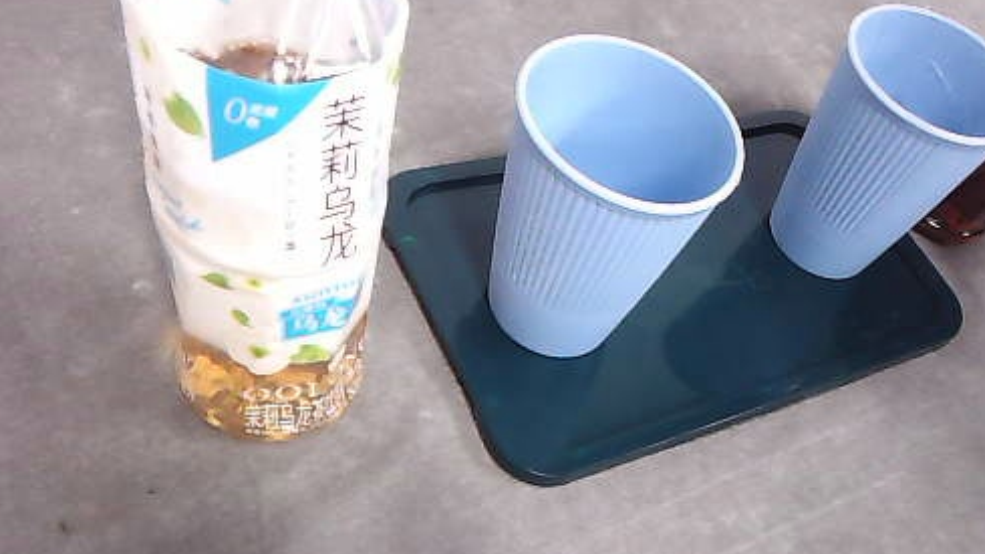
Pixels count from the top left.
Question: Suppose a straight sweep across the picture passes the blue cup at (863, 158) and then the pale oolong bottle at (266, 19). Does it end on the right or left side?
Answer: left

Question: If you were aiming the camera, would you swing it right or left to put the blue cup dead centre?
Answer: right

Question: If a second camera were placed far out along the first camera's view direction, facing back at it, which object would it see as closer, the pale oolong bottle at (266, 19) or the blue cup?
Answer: the blue cup

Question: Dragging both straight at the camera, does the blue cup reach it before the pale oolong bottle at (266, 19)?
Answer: no

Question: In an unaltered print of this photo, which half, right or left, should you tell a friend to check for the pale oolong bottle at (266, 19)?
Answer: left

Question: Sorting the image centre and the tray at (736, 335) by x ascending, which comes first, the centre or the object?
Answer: the centre

